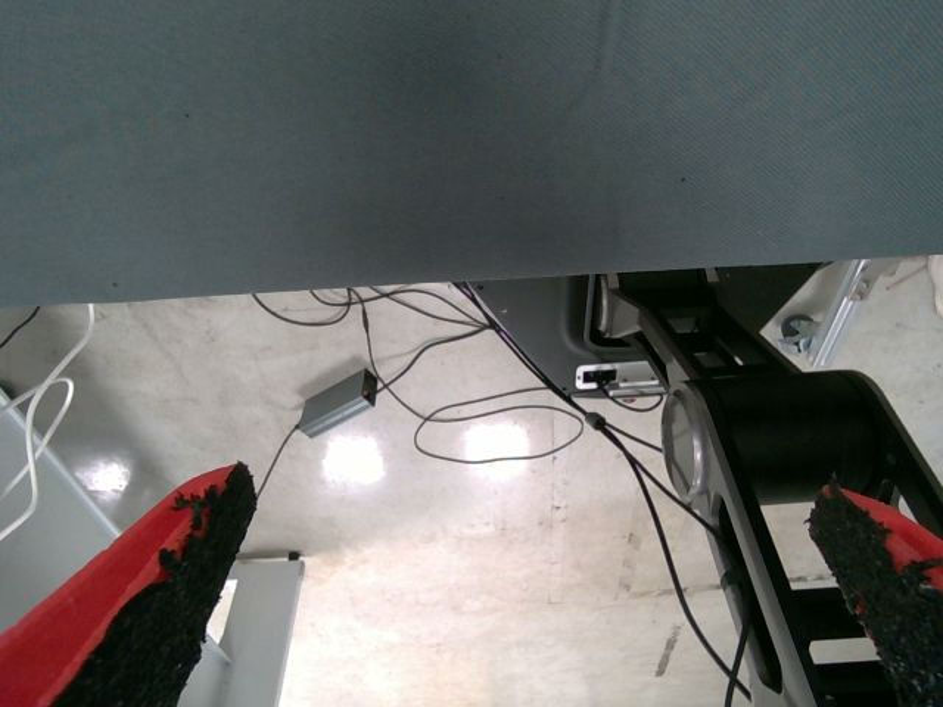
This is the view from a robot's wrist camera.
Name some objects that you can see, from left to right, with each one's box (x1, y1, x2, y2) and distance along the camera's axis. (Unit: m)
- gray fabric panel: [0, 0, 943, 305]; 0.168 m
- gray power adapter: [298, 370, 377, 437]; 1.184 m

